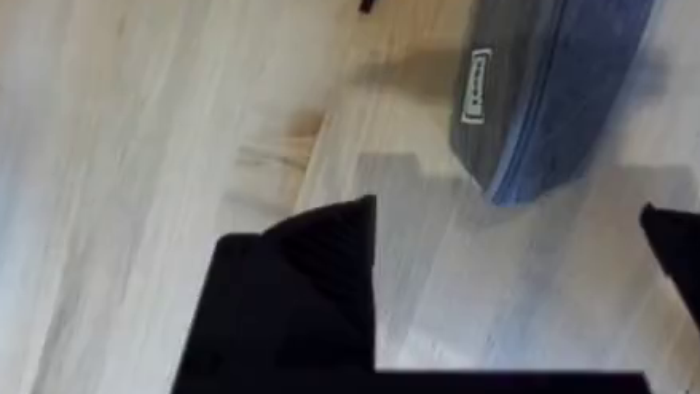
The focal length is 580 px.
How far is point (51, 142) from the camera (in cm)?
38.4
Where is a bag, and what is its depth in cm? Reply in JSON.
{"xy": [574, 19], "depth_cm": 23.4}
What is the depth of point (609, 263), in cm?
32.7
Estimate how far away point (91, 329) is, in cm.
39.4
